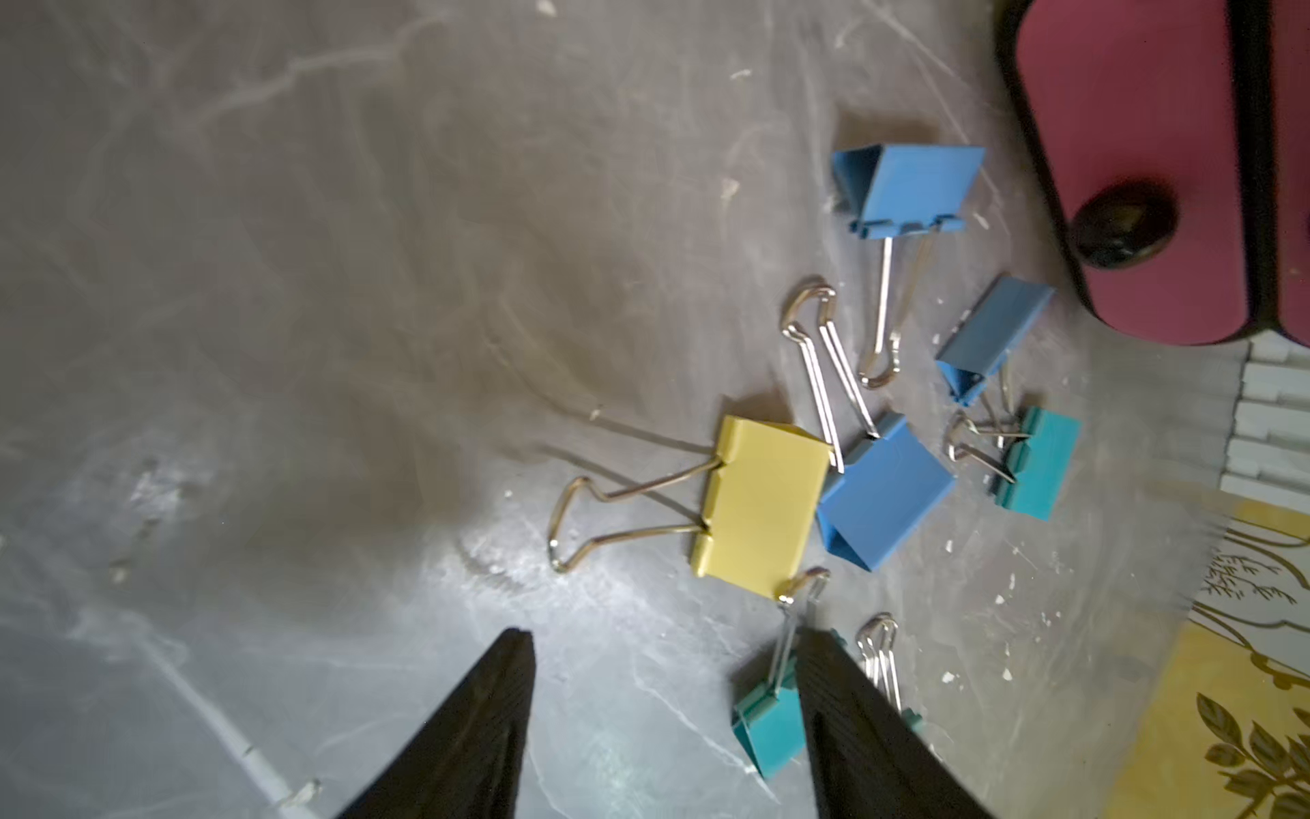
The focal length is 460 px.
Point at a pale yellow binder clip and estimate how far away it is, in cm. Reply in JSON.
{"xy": [766, 467], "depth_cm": 14.5}
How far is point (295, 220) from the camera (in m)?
0.091
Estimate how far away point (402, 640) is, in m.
0.117
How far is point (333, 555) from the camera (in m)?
0.106
